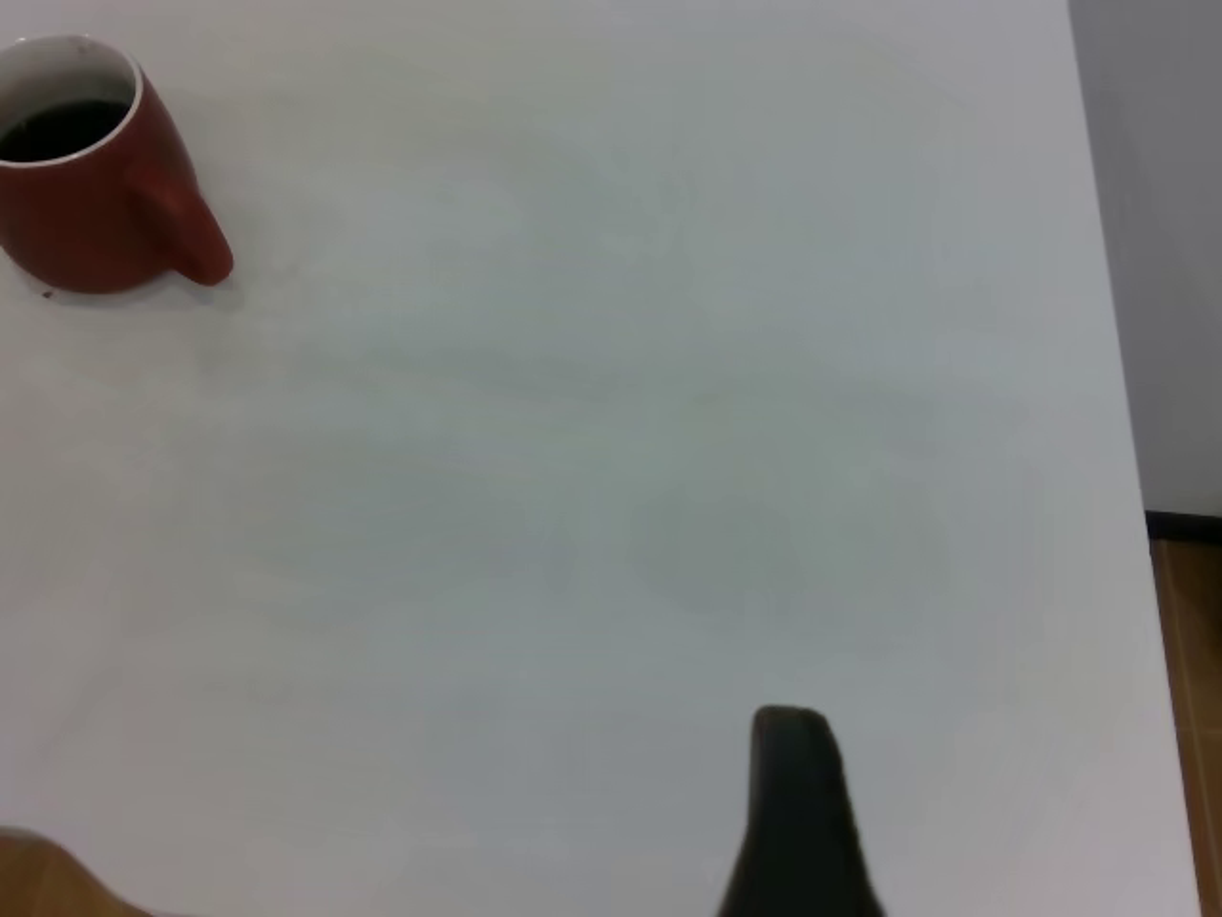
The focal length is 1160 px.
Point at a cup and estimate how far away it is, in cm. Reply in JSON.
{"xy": [86, 193], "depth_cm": 50.9}
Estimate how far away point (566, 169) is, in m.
0.62
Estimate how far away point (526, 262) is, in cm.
59.0
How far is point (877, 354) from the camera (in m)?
0.58
